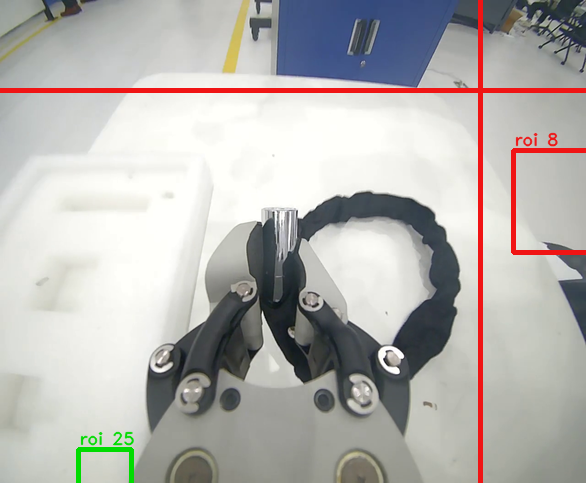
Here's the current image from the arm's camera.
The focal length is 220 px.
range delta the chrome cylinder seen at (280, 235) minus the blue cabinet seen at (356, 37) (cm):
-65
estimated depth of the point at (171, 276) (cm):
18
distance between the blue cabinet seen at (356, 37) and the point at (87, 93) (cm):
181
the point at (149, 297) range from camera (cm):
17
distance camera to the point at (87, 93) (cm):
143
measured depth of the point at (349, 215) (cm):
25
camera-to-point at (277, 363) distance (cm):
18
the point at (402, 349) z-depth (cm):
18
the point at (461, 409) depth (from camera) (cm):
16
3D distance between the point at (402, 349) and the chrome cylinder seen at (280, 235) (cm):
15
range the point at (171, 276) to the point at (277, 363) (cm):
11
